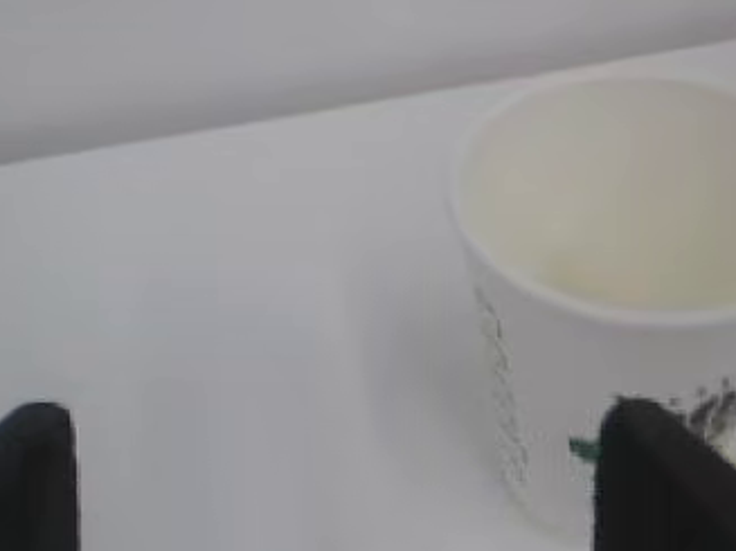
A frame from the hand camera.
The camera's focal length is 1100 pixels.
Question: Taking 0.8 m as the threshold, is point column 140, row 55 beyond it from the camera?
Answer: Nope.

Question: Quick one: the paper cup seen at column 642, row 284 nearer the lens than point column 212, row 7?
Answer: Yep.

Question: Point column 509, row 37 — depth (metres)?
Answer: 0.498

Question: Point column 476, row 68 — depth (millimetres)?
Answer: 508

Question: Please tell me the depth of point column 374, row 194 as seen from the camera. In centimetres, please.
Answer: 43.3

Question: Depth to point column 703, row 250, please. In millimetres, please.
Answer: 302

